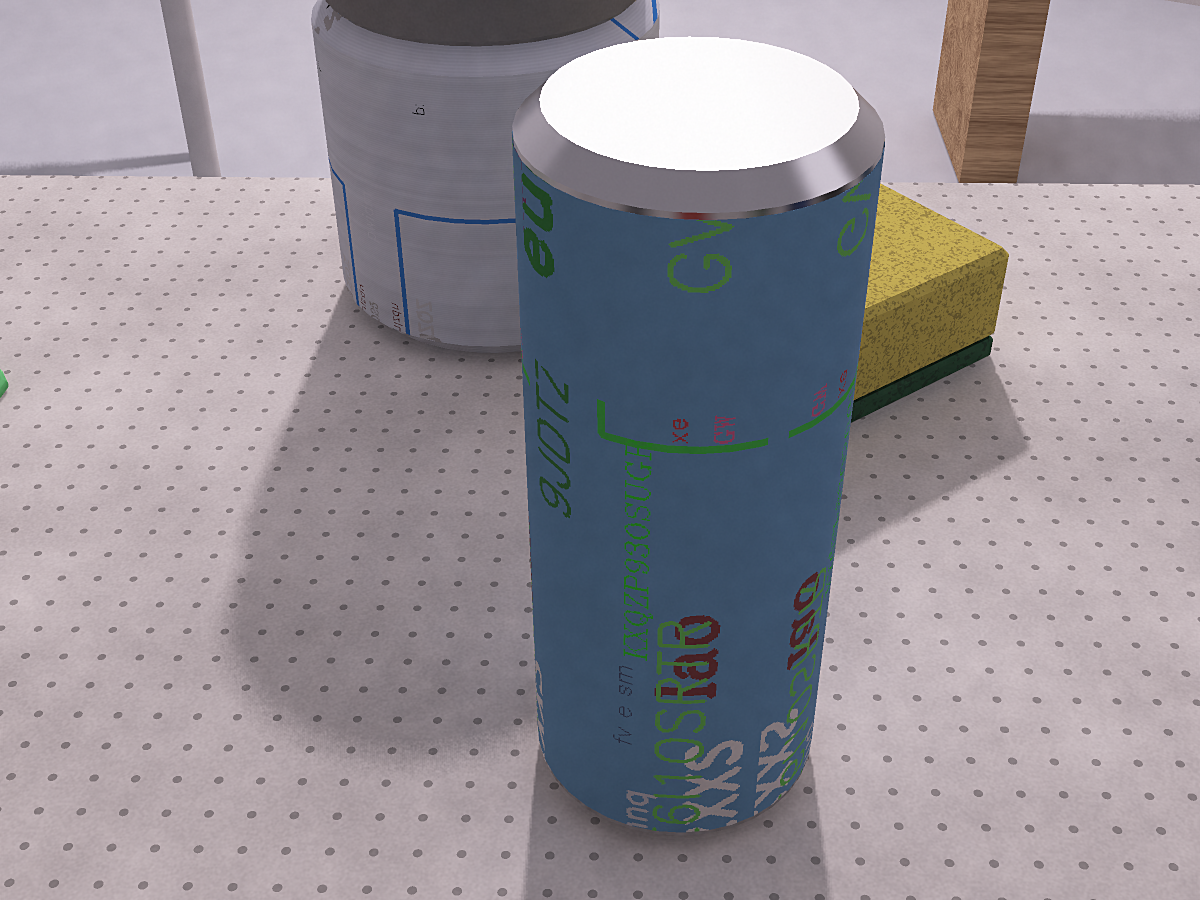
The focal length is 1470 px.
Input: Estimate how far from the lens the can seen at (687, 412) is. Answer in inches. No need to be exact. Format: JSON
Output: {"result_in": 8}
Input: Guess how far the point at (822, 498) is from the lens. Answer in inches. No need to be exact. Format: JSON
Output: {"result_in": 9}
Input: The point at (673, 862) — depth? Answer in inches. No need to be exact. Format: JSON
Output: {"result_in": 10}
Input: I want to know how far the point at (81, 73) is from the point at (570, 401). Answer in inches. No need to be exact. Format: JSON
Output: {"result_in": 84}
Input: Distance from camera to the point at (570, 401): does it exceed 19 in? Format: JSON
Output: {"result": false}
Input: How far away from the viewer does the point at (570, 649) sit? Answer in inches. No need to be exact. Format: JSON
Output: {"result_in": 10}
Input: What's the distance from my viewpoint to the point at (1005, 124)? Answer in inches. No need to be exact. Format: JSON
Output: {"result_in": 70}
